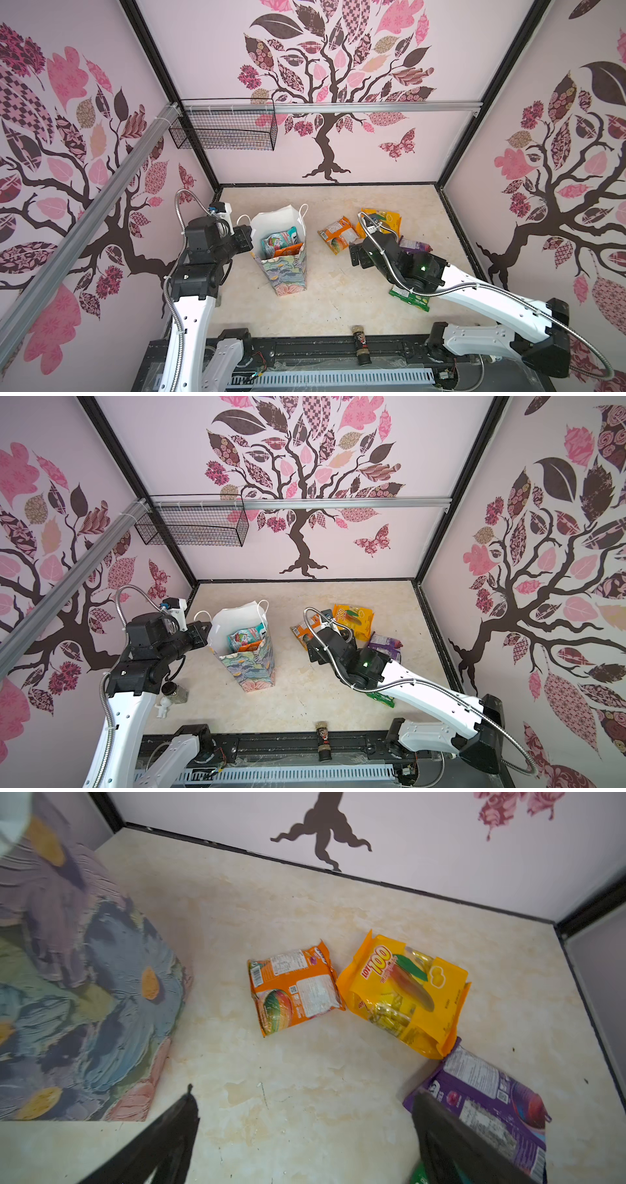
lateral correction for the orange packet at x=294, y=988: left
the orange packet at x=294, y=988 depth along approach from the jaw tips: 24.9 cm
